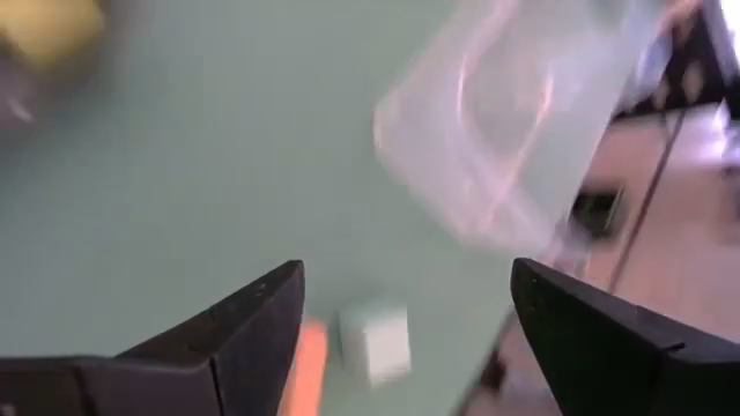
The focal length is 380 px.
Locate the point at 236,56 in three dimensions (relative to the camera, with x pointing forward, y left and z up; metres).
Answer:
(0.185, 0.068, 0.077)

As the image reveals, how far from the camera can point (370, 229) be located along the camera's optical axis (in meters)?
0.233

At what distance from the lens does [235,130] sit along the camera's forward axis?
18.6 cm

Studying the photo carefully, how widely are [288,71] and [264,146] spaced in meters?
0.043

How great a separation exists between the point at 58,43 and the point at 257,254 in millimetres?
117

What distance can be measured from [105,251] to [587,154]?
39.5cm

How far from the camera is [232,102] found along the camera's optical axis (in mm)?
185

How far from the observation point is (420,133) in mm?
251

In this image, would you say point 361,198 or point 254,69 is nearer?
point 254,69

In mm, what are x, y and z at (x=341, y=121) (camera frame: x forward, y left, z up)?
(219, 18, 52)

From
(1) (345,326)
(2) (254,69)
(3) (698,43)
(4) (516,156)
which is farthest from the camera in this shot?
(3) (698,43)

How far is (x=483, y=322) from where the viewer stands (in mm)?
295

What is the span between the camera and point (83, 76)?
152mm

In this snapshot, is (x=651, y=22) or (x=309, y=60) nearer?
(x=309, y=60)

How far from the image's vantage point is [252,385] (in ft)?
0.234

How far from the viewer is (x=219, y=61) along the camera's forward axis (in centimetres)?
18.0

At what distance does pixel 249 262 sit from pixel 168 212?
0.046 metres
